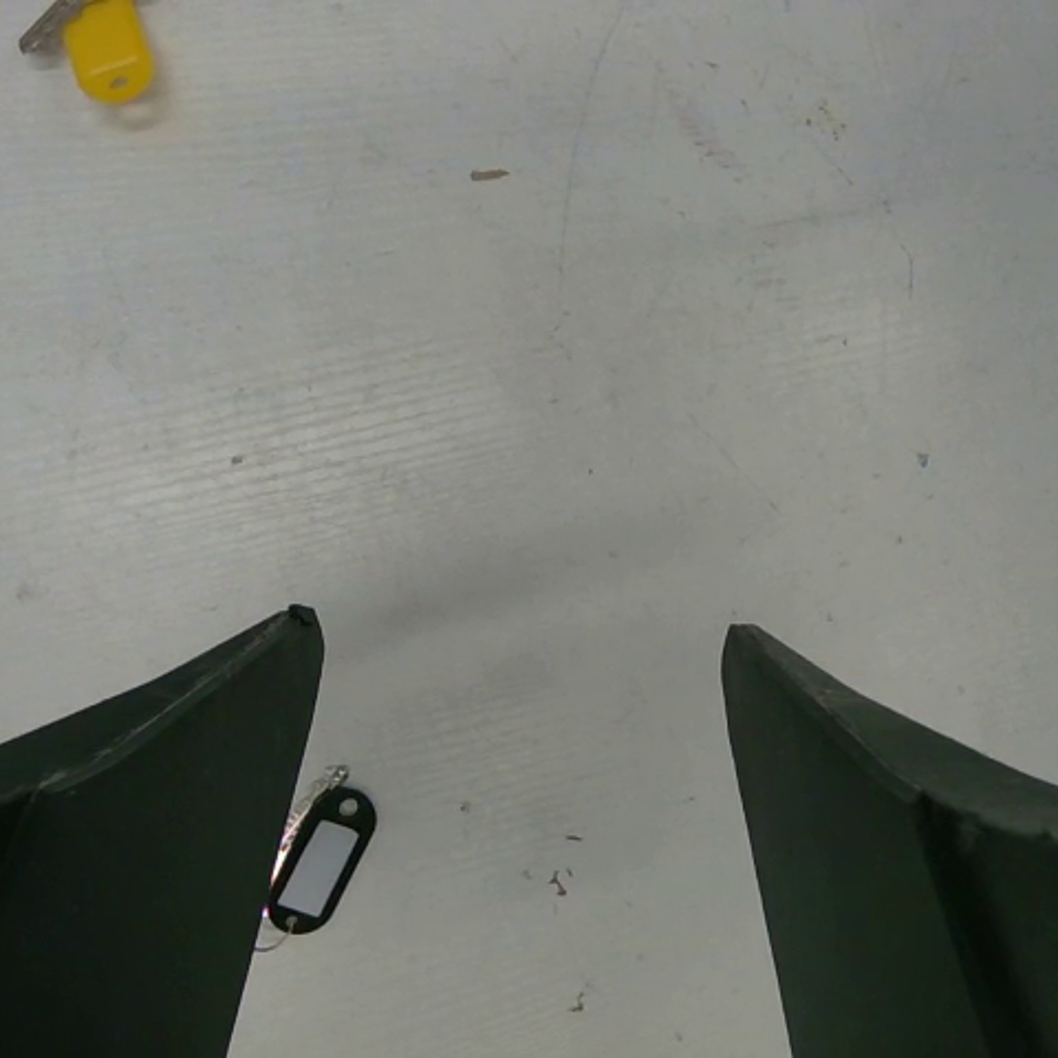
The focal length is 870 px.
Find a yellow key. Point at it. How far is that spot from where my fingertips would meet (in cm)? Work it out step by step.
Where the fingertips would meet: at (517, 638), depth ~ 14.9 cm
Yellow key: at (106, 45), depth ~ 24.8 cm
Ahead = object depth - fingertip depth = 24.8 - 14.9 = 9.9 cm
Right of the fingertips ~ -12.2 cm
Down from the fingertips ~ -16.0 cm
Straight-line distance = sqrt(ahead**2 + right**2 + down**2) = sqrt(9.9**2 + (-12.2)**2 + (-16.0)**2) = 22.4 cm
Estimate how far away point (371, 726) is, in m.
0.28
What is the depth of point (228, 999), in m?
0.11
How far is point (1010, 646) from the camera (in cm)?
32.7
